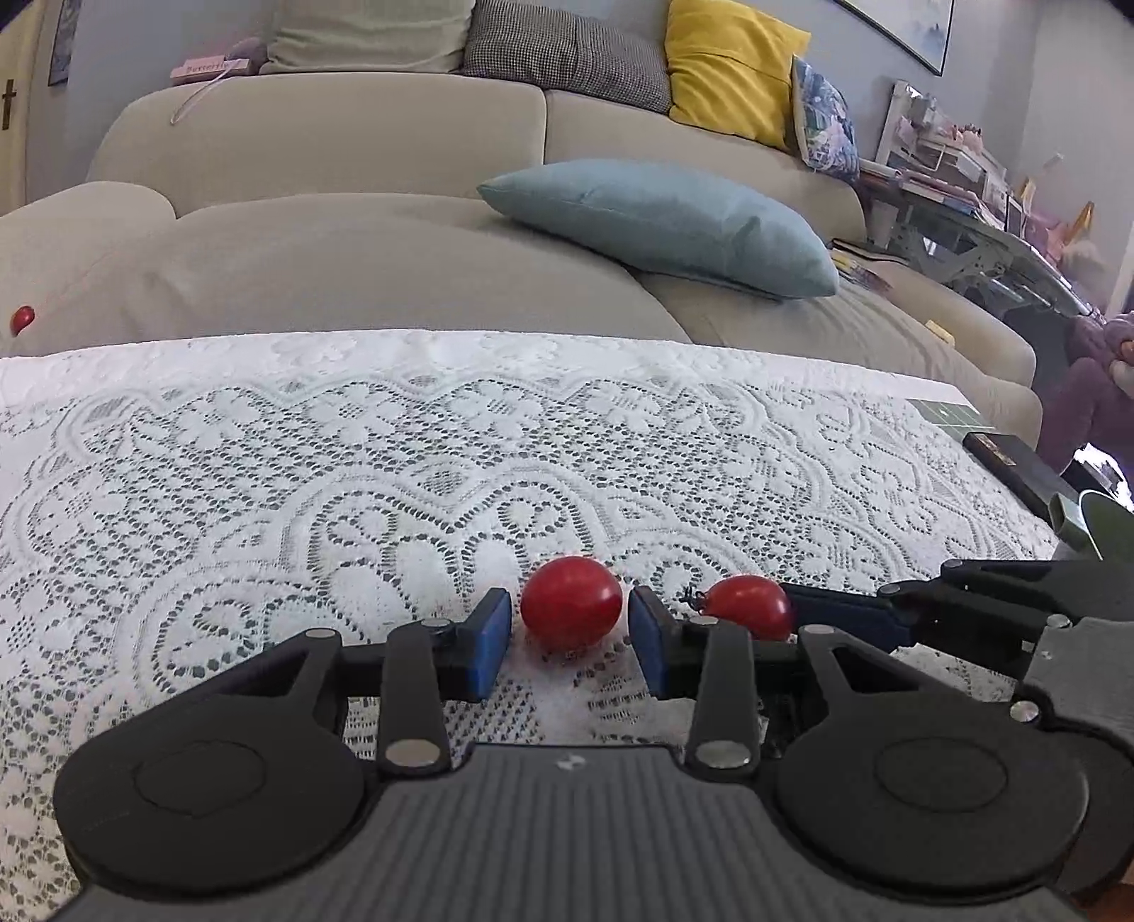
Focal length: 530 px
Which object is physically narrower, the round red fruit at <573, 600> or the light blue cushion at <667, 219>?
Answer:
round red fruit
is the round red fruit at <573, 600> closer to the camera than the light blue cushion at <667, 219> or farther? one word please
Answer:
closer
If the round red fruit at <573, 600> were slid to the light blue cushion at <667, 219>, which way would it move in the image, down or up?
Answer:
up
